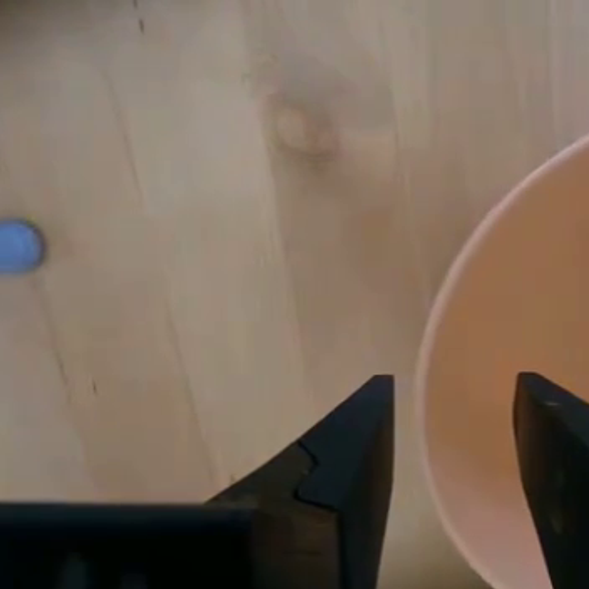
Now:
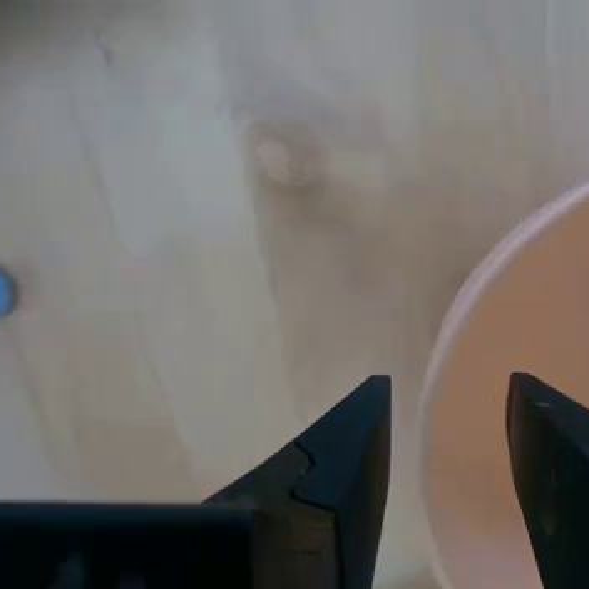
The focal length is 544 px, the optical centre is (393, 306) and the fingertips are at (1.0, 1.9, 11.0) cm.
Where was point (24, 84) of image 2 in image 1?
[60, 50]
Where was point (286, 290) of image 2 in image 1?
[299, 262]
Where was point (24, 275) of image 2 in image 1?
[52, 230]
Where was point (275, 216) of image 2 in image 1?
[291, 185]
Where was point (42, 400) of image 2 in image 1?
[64, 356]
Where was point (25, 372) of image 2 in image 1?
[49, 327]
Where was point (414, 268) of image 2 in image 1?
[417, 239]
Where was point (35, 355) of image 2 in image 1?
[60, 310]
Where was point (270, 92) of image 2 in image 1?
[290, 63]
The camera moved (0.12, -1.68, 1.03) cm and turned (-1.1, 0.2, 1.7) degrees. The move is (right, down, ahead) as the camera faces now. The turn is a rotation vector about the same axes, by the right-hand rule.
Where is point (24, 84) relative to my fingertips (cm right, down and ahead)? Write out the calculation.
Match in image 1: (60, 50)
Lens distortion: small
With the camera's turn undone = (60, 50) rotated by (1.1, -0.2, -1.7) degrees = (47, 47)
Shift in y = 47 - 84 = -37 px
Pixels from centre = 47 - 306 = -259 px
Depth = (focal length × move down - pixels from centre × move ahead) / shift = (544 × (-1.68) - (-259) × 1.03) / (-37) = (-913.92 - (-266.77)) / (-37) = -647.15 / (-37) = 17.5 cm
Right of the camera ≈ -12.1 cm
Down from the camera ≈ -7.3 cm
Offset = (right, down, depth) - fingertips = (-12.1, -7.3, 17.5) - (1.0, 1.9, 11.0) = (-13.1, -9.2, 6.5) cm
If I closed now, would that point be between the fingertips? no
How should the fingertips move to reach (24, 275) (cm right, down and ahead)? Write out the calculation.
Match in image 1: (52, 230)
Lens distortion: small
With the camera's turn undone = (52, 230) rotated by (1.1, -0.2, -1.7) degrees = (46, 229)
Shift in y = 229 - 275 = -46 px
Pixels from centre = 229 - 306 = -77 px
Depth = (focal length × move down - pixels from centre × move ahead) / shift = (544 × (-1.68) - (-77) × 1.03) / (-46) = (-913.92 - (-79.31)) / (-46) = -834.61 / (-46) = 18.1 cm
Right of the camera ≈ -12.4 cm
Down from the camera ≈ -1.1 cm
Offset = (right, down, depth) - fingertips = (-12.4, -1.1, 18.1) - (1.0, 1.9, 11.0) = (-13.4, -3.0, 7.1) cm
If I closed now, would that point be between the fingertips? no
